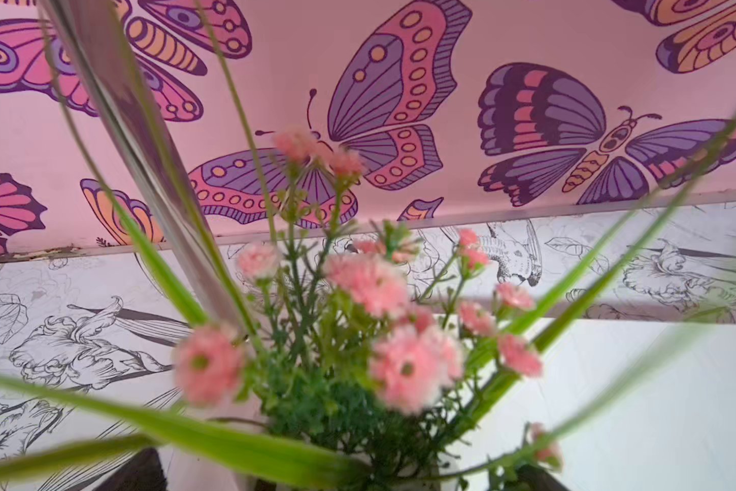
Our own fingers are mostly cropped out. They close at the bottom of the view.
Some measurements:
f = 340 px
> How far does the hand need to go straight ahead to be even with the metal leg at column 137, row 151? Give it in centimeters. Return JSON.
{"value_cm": 7.7}
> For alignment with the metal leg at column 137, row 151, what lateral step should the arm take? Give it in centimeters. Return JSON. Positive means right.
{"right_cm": -7.6}
